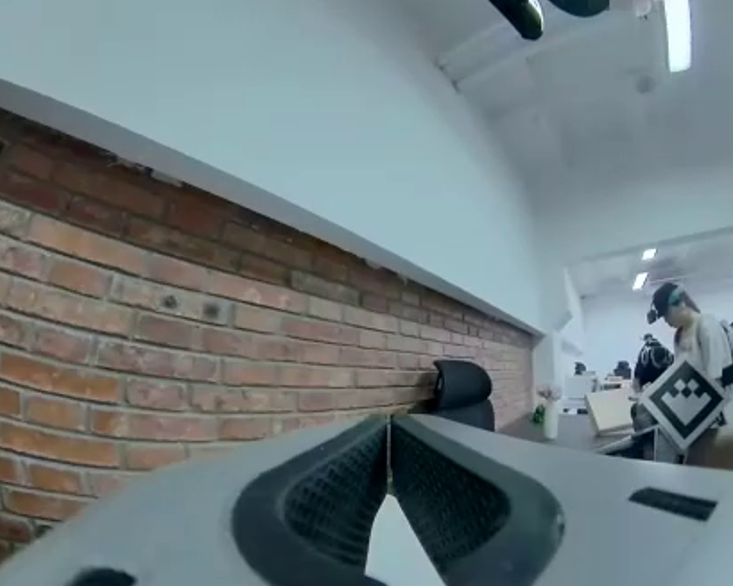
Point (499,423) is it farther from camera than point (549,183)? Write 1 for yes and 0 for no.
0
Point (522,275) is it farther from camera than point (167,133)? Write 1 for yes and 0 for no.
1
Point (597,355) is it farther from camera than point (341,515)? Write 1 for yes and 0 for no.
1
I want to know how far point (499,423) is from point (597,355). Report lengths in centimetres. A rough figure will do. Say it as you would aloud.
five hundred eight centimetres
